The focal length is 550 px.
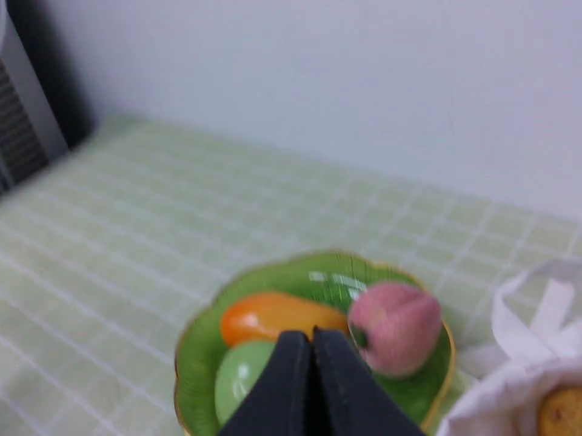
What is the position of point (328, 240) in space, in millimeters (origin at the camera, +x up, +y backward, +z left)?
(-29, -707, -48)

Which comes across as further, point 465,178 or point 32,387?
point 465,178

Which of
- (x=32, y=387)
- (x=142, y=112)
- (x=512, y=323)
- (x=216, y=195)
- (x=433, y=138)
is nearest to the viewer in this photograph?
(x=512, y=323)

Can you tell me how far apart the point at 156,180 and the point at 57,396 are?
0.443m

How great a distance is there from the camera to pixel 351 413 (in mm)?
81

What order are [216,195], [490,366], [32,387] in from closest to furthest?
[490,366]
[32,387]
[216,195]

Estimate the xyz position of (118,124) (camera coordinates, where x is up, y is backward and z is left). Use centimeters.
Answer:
(19.7, -116.3, 36.2)

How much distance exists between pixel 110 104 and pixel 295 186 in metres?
0.471

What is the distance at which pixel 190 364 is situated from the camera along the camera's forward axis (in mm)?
523

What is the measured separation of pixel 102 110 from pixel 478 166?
30.49 inches

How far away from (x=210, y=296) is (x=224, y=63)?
369 millimetres

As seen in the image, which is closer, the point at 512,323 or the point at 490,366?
the point at 512,323

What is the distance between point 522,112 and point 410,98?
13.0 centimetres

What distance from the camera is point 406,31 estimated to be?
619 millimetres

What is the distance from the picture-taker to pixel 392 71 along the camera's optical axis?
658 mm

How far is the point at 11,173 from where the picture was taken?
0.968 meters

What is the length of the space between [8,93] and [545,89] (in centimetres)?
83.0

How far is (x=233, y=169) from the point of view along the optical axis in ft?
2.998

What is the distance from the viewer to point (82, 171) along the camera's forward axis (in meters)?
1.005

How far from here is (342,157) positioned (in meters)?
0.782

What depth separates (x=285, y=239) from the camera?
2.368ft

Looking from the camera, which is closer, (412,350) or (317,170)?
(412,350)

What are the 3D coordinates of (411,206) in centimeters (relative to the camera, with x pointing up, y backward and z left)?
(1.6, -74.3, -16.4)
